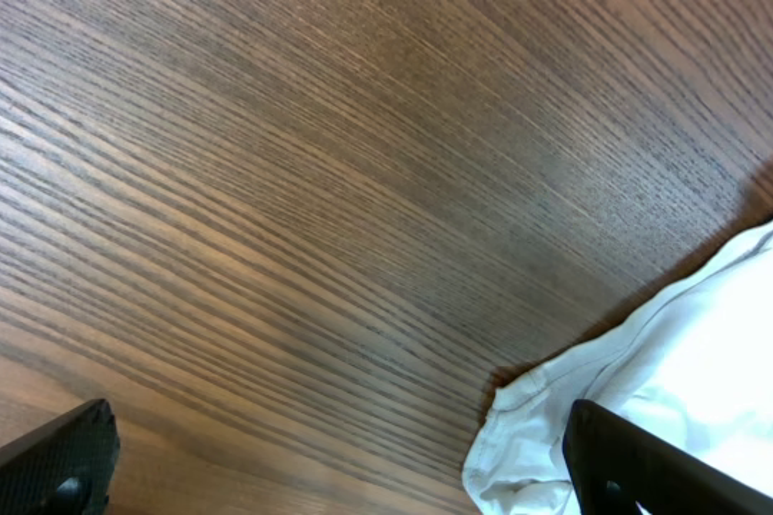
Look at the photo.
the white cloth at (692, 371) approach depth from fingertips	4.4 in
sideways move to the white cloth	right 6.9 in
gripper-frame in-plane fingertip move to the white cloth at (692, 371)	right 6.9 in and down 3.2 in
